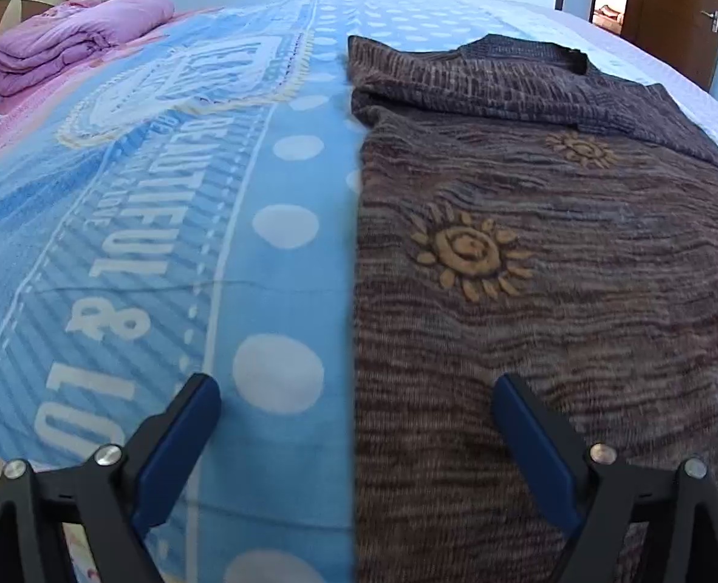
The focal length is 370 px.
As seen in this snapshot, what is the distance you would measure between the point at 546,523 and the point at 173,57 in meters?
0.617

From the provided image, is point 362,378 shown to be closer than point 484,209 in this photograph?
Yes

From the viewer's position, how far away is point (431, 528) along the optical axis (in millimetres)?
88

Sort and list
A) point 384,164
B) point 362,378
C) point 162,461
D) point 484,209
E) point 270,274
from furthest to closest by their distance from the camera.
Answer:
point 384,164 > point 484,209 > point 270,274 > point 362,378 > point 162,461

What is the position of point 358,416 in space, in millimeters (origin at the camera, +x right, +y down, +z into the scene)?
(0, 39, 111)

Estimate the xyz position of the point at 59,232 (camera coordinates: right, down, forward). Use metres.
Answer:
(-0.182, -0.034, 0.170)

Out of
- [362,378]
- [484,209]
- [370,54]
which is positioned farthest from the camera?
[370,54]

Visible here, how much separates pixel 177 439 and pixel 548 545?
108 millimetres

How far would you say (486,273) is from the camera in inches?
5.70

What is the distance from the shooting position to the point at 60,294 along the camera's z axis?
13.9cm

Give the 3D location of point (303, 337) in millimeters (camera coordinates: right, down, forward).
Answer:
(-20, 16, 130)

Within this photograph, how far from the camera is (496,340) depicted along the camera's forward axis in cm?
12.6

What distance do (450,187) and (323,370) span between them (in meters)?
0.112

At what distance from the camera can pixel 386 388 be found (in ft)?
0.379

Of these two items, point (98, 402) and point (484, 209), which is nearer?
point (98, 402)

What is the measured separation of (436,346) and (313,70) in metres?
0.312

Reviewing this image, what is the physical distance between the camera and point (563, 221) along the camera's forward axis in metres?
0.167

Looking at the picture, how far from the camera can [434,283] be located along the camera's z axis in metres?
0.141

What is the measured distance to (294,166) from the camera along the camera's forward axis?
199 millimetres

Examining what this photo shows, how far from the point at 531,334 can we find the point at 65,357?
187 mm

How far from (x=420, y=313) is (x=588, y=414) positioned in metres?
0.072

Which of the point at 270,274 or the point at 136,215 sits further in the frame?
the point at 136,215

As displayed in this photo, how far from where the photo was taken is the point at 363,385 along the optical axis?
11.7cm
